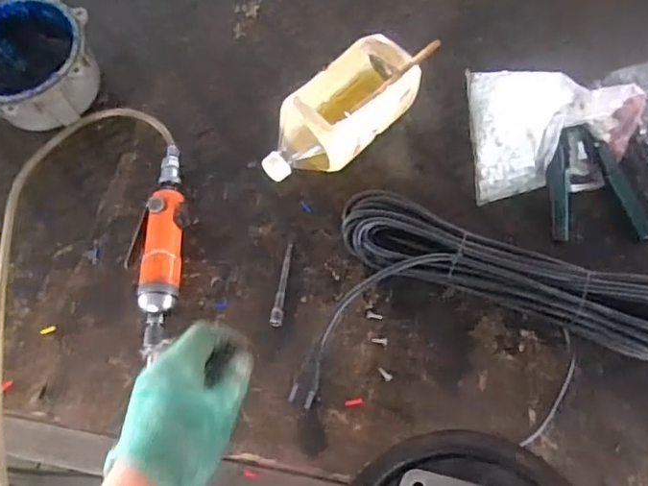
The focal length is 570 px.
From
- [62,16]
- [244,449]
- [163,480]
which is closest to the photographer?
[163,480]

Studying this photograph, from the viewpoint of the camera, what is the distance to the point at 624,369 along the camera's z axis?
22.37 inches

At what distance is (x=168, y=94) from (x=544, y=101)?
0.468 meters

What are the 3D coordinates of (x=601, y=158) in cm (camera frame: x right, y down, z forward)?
(32.4, -9.8, 65.6)

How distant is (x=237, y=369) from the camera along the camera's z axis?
449mm

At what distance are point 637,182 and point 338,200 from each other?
34.8 cm

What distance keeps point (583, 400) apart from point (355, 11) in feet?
1.907

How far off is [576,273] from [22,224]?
619 millimetres

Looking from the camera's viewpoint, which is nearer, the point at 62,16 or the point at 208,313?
the point at 208,313

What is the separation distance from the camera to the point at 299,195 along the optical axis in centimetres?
67.2

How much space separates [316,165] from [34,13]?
1.315 feet

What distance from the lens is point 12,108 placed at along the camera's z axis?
0.645m

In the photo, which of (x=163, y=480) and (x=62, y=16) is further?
(x=62, y=16)

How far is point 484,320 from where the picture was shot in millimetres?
603

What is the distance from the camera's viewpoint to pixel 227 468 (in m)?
0.553

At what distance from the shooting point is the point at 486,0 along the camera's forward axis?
0.797 m

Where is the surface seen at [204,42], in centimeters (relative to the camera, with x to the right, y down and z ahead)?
(-16.5, -27.6, 78.1)

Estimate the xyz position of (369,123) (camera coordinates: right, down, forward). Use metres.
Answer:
(0.052, -0.138, 0.653)

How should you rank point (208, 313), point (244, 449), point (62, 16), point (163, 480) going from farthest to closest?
point (62, 16)
point (208, 313)
point (244, 449)
point (163, 480)

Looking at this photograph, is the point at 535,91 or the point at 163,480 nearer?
the point at 163,480

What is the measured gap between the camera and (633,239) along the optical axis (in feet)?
2.097

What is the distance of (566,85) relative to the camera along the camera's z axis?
2.187 feet
